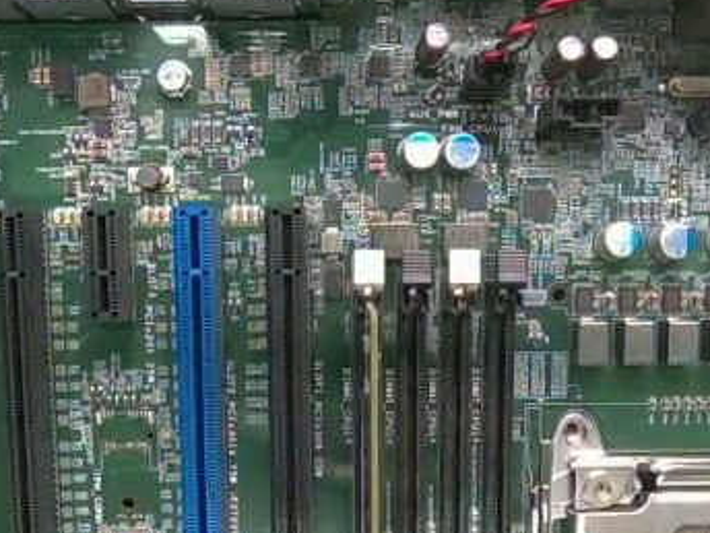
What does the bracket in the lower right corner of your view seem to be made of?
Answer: Silvery metal
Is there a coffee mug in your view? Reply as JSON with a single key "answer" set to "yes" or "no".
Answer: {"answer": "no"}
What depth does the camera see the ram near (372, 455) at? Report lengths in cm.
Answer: Roughly 19.0 cm
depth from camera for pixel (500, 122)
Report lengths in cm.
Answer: Roughly 19.3 cm
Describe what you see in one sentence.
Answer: A green computer motherboard seen from above, with black and blue expansion slots, memory slots with white and black latches, round capacitors, a red and black twisted wire at the top, and part of a metal bracket at the lower right.
